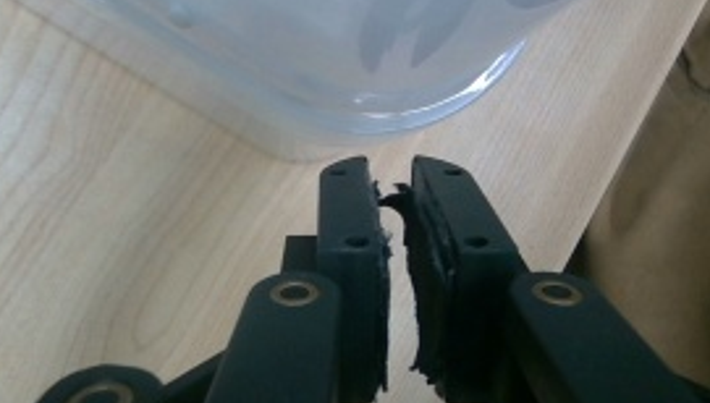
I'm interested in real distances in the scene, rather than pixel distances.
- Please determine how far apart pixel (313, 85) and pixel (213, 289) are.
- 84 mm
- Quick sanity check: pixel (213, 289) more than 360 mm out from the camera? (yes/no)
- No
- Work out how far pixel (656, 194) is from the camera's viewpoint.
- 244 mm
